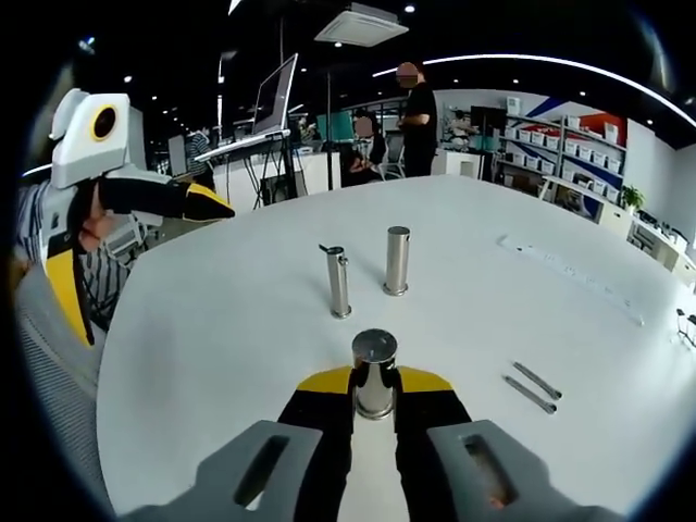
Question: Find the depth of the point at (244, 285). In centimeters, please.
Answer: 23.8 centimeters.

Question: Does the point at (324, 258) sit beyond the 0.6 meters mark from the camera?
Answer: Nope

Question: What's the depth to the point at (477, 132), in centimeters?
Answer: Depth: 315.7 centimeters.

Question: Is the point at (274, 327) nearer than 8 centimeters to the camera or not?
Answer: Nope

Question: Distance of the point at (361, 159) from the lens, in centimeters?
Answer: 235.2 centimeters or so.

